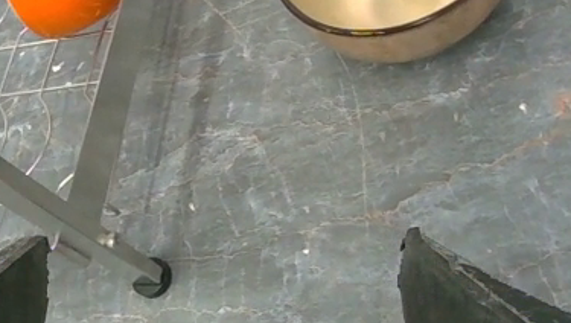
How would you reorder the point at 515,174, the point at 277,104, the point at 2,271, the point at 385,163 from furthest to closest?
the point at 277,104, the point at 385,163, the point at 515,174, the point at 2,271

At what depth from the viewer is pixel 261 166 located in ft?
1.269

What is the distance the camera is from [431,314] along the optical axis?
0.128m

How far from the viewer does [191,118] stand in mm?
422

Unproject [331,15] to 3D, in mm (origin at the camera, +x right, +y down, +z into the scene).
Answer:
(25, -83, 384)

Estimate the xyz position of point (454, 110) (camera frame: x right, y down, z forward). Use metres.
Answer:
(0.089, -0.027, 0.360)

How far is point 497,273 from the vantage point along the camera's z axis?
1.034 feet

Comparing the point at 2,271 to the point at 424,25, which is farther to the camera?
the point at 424,25

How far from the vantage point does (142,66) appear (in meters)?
0.458

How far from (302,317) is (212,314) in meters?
0.052

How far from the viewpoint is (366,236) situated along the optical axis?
1.132 feet

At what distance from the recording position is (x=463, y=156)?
0.347m

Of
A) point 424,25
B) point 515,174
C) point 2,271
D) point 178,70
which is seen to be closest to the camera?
point 2,271

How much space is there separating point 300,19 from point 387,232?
118 mm

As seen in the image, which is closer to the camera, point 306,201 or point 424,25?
point 424,25

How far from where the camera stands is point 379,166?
36.0cm

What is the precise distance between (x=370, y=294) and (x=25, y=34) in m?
0.362

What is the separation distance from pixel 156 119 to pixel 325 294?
0.171 meters

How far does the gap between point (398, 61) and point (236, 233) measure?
129 mm

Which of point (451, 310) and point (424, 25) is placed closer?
point (451, 310)

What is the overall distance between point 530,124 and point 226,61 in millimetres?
191

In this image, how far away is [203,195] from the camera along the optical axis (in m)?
0.392

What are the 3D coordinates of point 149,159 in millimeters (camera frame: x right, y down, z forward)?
(-88, -1, 419)
